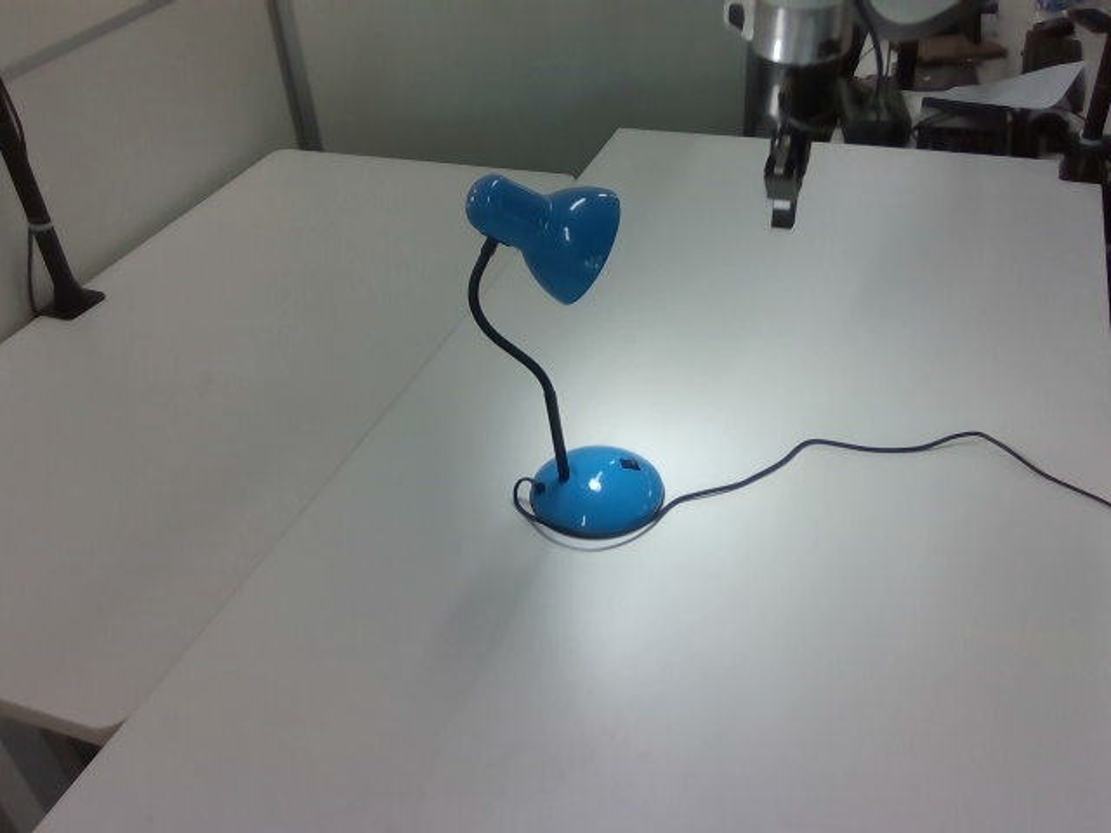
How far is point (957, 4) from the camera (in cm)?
78.9
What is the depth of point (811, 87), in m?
0.951
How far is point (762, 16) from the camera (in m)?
0.928
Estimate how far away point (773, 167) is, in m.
0.983
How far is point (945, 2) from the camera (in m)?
0.787
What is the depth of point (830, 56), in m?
0.930
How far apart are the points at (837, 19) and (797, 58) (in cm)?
4.4
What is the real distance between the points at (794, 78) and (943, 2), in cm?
18.9
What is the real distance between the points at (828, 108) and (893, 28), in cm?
16.2
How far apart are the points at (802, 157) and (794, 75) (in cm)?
7.8
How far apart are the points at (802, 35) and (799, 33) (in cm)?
0.3
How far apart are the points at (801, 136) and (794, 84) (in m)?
0.059
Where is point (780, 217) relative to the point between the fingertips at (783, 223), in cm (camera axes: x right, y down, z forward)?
-0.7, -0.2, -1.6
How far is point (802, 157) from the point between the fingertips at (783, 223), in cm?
8.7
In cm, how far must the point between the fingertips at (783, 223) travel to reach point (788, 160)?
9.0
